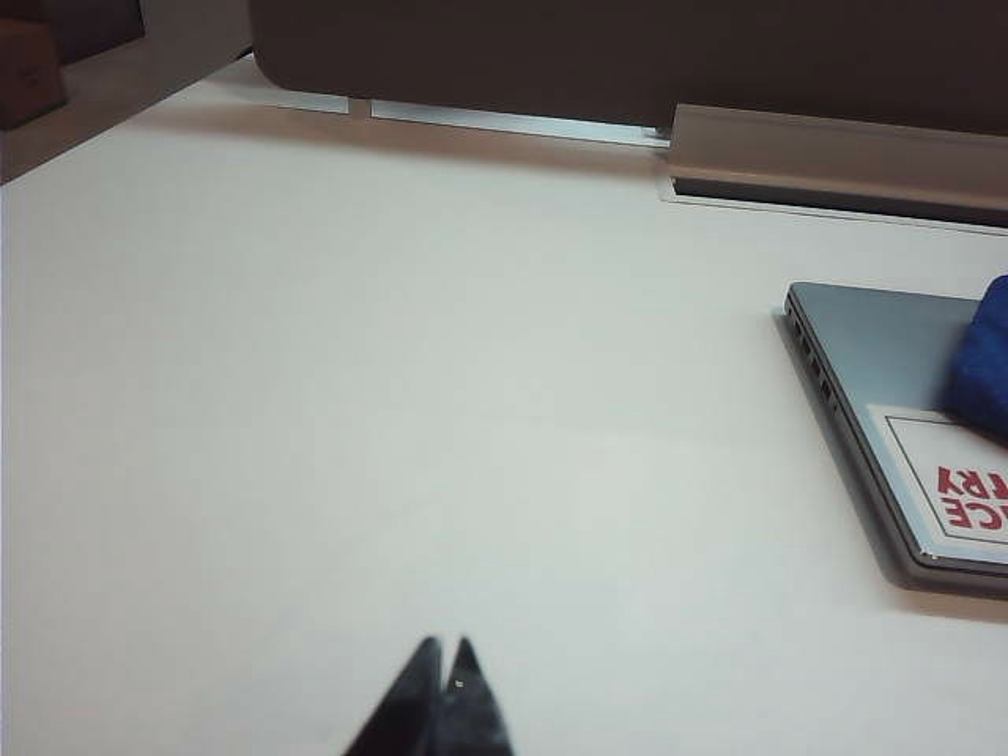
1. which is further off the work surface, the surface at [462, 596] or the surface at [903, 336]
the surface at [903, 336]
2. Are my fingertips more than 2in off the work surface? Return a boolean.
true
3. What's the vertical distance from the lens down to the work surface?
9in
